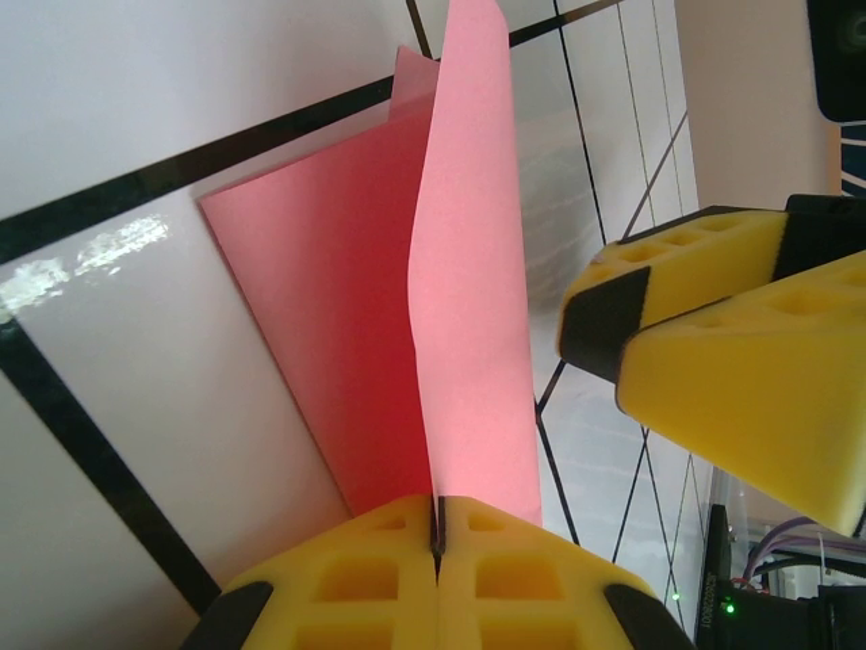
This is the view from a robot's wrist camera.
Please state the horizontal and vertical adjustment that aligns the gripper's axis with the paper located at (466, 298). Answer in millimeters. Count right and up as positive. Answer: 5, 34
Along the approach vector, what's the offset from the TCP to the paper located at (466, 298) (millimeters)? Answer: 21
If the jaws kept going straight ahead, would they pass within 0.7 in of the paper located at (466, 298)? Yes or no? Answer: No
